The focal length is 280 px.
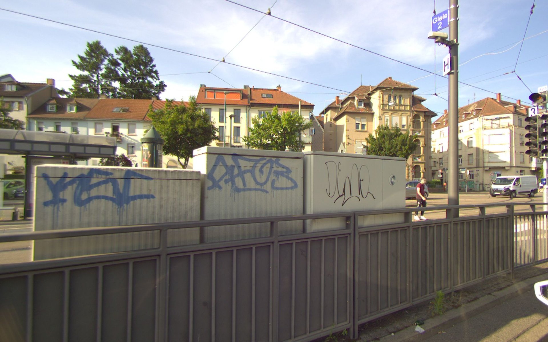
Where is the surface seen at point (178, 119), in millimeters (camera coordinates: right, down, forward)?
(-10501, -5554, 30302)

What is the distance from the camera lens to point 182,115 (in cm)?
3081

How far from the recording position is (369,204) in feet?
7.96

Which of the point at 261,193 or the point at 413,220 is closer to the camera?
the point at 261,193

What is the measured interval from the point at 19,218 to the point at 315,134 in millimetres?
64912

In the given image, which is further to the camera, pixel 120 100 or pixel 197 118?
pixel 120 100

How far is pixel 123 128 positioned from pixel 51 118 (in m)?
10.0

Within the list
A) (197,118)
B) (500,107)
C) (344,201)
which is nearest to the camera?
(344,201)

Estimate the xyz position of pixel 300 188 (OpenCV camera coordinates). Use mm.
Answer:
(182, 116, 2142)

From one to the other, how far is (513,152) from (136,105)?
6879cm

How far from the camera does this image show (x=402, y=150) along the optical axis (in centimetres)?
3457

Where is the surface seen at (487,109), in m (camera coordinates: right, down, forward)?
(42.69, -12.40, 56.69)

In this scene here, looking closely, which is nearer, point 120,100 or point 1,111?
point 1,111

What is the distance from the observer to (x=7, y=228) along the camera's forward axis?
25.6 feet

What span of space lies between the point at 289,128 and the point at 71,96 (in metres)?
37.0

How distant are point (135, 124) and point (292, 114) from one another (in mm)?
25037

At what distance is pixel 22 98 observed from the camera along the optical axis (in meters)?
40.0

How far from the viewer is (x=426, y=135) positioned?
47.0m

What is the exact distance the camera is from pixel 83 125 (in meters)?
41.0

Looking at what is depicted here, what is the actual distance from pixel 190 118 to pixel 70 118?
73.1ft

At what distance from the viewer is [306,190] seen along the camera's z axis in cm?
212

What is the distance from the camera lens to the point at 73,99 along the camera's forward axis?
41.8 m

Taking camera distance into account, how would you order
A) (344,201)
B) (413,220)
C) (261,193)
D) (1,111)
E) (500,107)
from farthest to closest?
(500,107) > (1,111) > (413,220) > (344,201) > (261,193)
